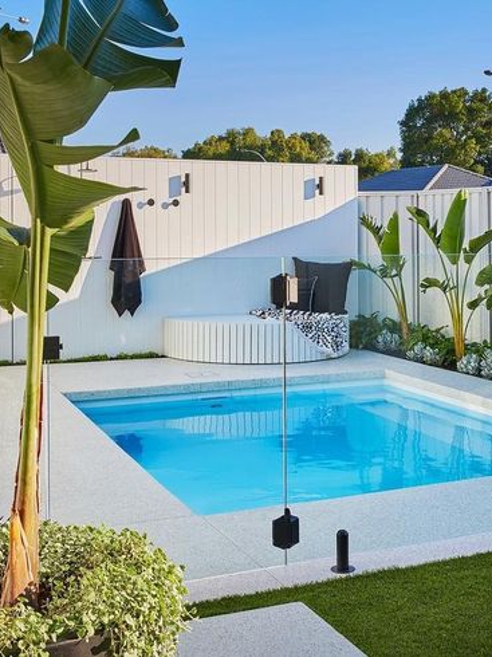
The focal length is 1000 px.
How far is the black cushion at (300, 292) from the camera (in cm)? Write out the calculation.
Opposite edges: (302, 277), (302, 311)
True size ≈ 16.9 cm
Size in the image = 311 - 277 = 34 px
Distance from the camera = focal length · true size / size in the image = 1000 · 16.9 / 34 = 497.1 cm
